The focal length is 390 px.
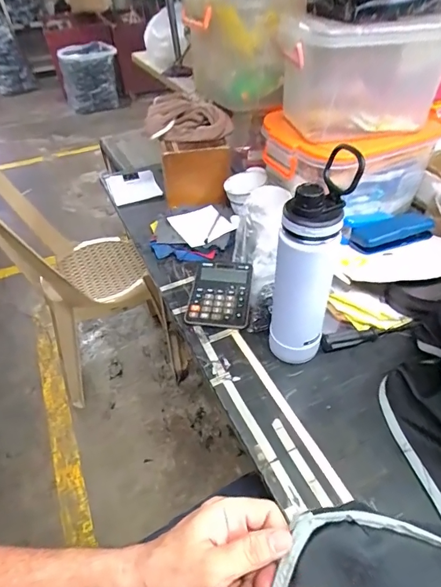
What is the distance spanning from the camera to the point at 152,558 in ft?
1.004

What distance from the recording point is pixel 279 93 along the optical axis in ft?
2.658

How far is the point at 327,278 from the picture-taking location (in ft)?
1.704

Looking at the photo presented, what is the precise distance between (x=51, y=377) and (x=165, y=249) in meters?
1.019

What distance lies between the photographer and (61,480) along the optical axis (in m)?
1.230

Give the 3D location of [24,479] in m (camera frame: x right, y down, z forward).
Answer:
(-0.627, 0.598, 1.265)

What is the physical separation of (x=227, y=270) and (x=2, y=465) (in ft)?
3.701

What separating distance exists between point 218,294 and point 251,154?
47.0cm

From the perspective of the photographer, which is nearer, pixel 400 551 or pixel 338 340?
pixel 400 551

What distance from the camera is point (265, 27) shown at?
71.0 centimetres

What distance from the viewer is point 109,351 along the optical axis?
1661 millimetres

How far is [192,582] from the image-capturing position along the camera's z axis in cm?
28.8

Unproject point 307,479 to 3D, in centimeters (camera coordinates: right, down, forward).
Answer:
(10.3, 22.1, 46.9)

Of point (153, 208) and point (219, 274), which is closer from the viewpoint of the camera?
point (219, 274)

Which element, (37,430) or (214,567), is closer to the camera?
(214,567)

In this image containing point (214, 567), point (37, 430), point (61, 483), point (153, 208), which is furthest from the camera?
point (37, 430)

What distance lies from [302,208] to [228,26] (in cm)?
51.2

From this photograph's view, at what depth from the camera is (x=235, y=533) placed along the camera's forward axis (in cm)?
32.0

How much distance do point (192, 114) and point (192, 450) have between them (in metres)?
0.999

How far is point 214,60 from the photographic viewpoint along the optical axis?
30.78 inches

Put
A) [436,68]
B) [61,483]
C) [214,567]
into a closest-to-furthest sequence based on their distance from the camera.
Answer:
1. [214,567]
2. [436,68]
3. [61,483]

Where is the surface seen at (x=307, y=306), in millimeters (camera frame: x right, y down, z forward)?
(118, 17, 540)

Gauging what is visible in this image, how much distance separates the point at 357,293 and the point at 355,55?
1.354 ft
